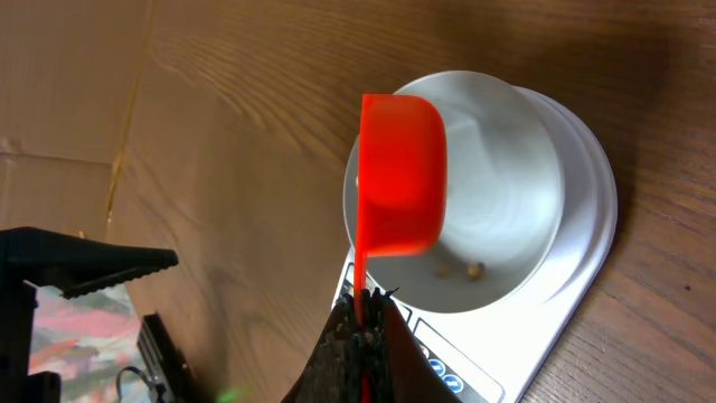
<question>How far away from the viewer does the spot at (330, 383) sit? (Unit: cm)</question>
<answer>6.2</answer>
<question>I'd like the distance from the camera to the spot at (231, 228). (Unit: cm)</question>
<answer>46.9</answer>
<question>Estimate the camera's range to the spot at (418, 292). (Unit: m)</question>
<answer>0.195</answer>
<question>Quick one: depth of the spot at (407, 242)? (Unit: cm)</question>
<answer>10.5</answer>
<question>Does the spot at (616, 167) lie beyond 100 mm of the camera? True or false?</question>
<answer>true</answer>
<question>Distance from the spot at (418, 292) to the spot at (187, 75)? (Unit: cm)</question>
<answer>55.8</answer>
